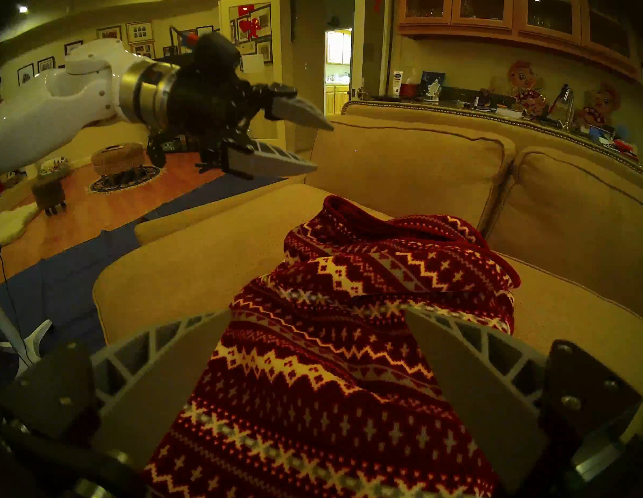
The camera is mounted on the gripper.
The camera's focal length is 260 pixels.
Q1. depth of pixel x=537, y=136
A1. About 632 millimetres.

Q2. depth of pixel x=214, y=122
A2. About 238 millimetres.

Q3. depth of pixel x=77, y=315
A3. About 1178 millimetres.

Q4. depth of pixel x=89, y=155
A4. About 3581 millimetres.

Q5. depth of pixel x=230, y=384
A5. About 258 millimetres.

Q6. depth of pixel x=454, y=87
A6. About 1851 millimetres.

